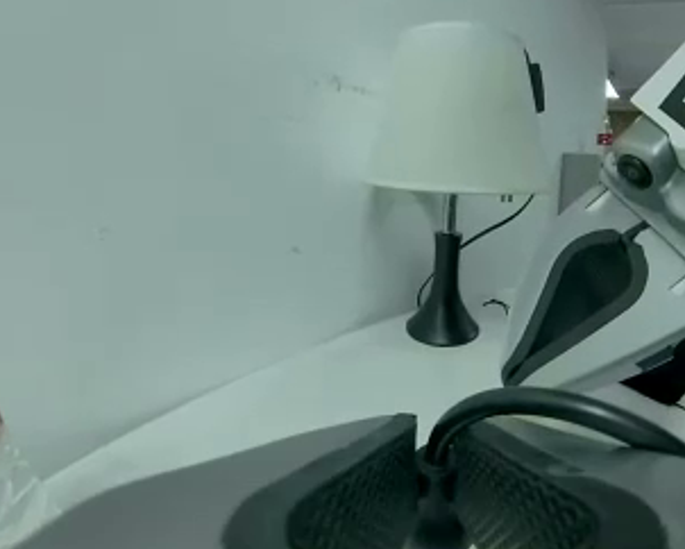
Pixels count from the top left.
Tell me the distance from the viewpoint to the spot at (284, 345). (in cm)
The camera is 39.6 centimeters from the spot at (284, 345).
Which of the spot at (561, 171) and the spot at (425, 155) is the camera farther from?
The farther one is the spot at (561, 171).
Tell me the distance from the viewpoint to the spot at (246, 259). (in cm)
Somewhere near 34.9 centimeters.
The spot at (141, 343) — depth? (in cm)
It's roughly 29.8 centimeters from the lens.
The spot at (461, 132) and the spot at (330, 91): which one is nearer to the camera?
It's the spot at (461, 132).
